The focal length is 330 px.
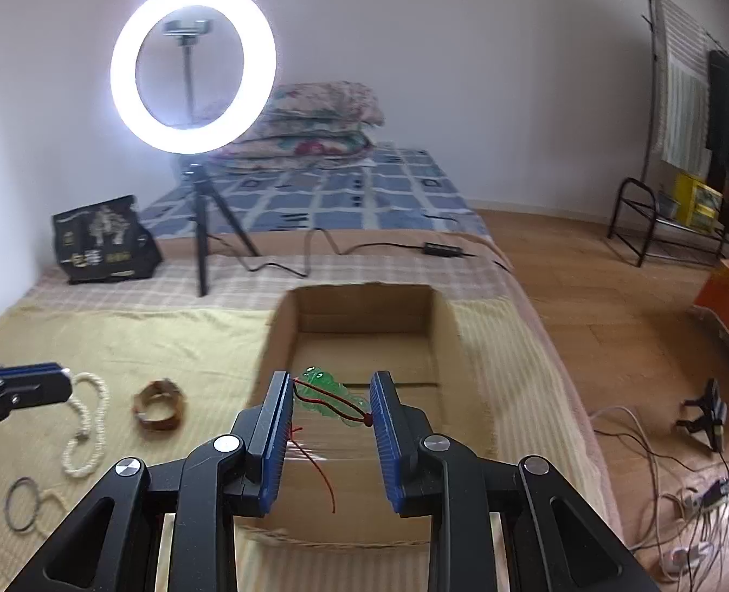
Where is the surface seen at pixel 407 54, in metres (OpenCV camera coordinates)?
(0.232, -1.121, 1.253)

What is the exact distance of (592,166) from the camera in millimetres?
1472

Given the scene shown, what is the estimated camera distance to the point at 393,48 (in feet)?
4.063

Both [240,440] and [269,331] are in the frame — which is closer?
[240,440]

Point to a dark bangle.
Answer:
[21,503]

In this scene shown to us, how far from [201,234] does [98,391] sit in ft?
0.900

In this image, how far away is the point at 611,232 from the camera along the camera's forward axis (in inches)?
57.45

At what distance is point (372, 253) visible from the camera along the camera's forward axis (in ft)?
1.842

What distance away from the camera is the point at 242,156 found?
109.4 cm

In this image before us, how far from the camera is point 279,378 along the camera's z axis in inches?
4.51

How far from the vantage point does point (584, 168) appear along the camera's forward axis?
58.73 inches

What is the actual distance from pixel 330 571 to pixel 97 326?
457 millimetres

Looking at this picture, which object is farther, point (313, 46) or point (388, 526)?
point (313, 46)

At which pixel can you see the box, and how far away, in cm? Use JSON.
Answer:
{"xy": [278, 346], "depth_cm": 31.5}

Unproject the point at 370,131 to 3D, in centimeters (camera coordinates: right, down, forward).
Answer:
(3.1, -58.0, 108.3)

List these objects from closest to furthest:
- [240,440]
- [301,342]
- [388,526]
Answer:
1. [240,440]
2. [388,526]
3. [301,342]

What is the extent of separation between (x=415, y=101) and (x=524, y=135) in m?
0.597

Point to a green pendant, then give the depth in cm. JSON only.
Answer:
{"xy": [324, 395], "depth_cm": 12.6}

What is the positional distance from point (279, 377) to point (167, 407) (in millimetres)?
260

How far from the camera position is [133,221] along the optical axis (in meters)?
0.460
